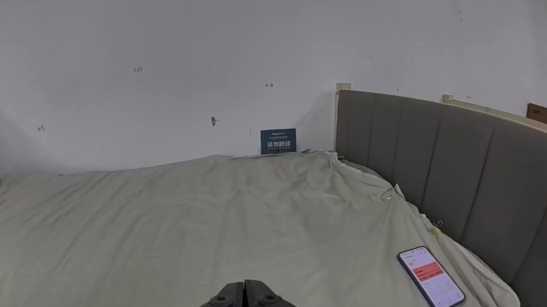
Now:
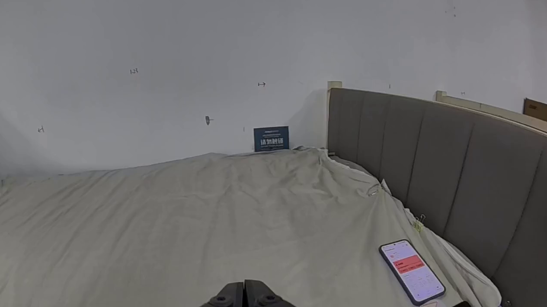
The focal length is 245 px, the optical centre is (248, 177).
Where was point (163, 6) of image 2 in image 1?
[169, 3]
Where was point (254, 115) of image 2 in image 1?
[261, 116]
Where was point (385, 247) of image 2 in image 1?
[404, 254]
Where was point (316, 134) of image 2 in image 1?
[324, 137]
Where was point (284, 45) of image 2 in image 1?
[293, 46]
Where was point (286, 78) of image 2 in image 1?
[295, 80]
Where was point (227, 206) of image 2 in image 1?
[237, 210]
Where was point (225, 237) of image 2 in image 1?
[237, 244]
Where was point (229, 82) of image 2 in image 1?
[236, 82]
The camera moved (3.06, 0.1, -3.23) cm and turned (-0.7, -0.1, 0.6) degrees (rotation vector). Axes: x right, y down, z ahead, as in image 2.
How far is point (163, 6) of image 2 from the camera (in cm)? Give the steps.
In image 1: (169, 3)
Lens distortion: too large to triangulate
Depth ≈ 92.3 cm
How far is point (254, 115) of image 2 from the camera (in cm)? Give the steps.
In image 1: (261, 116)
Lens distortion: small
Corrected for the turn = (261, 116) rotated by (0.7, 0.1, -0.6) degrees = (261, 113)
Disparity in x = 261 − 254 = 7 px, too small to triangulate
Depth ≈ 117.1 cm
